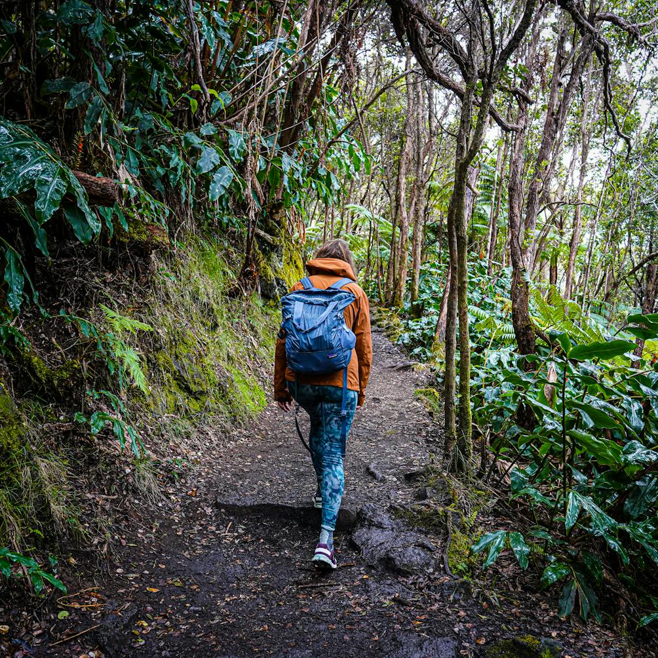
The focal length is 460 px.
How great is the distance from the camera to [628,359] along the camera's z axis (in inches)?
167

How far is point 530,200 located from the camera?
4.60 meters

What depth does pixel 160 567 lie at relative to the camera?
2684 millimetres

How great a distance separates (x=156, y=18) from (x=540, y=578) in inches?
219

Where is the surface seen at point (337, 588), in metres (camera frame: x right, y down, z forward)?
(0.05, 1.46, 2.58)

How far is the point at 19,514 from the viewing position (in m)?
2.31

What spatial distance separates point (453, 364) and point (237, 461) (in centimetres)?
209

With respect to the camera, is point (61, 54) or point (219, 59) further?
point (219, 59)

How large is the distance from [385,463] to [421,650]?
213 centimetres

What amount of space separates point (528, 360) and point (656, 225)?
12.8 m

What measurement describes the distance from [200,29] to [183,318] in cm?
277

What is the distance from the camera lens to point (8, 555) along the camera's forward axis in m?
1.90

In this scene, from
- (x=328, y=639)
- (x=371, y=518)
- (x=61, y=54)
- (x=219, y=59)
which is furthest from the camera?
(x=219, y=59)

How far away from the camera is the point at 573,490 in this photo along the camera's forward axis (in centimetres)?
254

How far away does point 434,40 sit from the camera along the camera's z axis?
383 cm

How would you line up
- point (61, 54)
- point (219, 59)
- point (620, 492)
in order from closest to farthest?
1. point (620, 492)
2. point (61, 54)
3. point (219, 59)

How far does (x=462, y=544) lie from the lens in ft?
9.23

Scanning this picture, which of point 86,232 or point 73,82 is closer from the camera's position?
point 86,232

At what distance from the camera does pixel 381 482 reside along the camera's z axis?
12.4ft

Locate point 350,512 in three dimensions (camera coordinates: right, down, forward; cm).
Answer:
(15, 127, 318)

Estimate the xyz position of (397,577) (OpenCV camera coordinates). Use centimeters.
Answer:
(39, 142, 263)

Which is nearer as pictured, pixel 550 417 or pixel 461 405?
pixel 550 417

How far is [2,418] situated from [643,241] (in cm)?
1827
